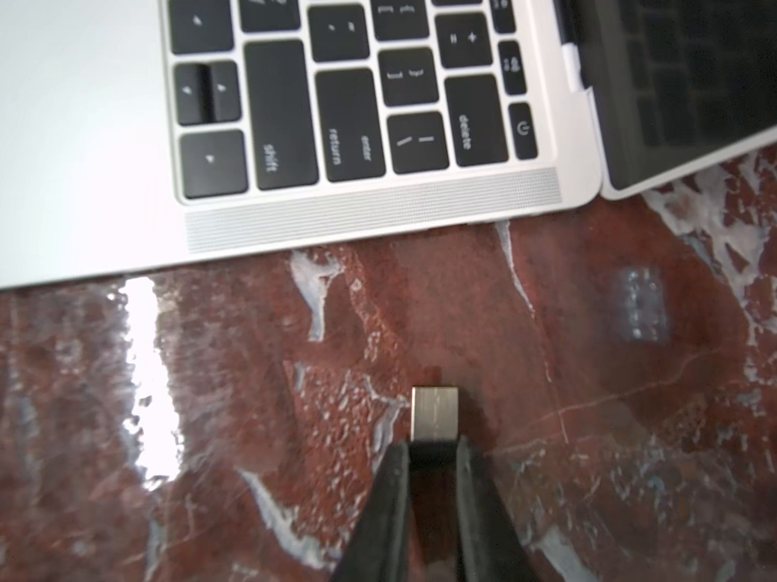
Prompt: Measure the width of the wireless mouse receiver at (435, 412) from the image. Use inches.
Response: About 0.5 in.

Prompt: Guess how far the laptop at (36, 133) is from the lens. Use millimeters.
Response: Roughly 92 mm.

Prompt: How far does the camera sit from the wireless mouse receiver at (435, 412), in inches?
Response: Roughly 3.9 in.

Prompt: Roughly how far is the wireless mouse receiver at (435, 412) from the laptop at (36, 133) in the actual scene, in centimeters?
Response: My estimate is 12.3 cm.

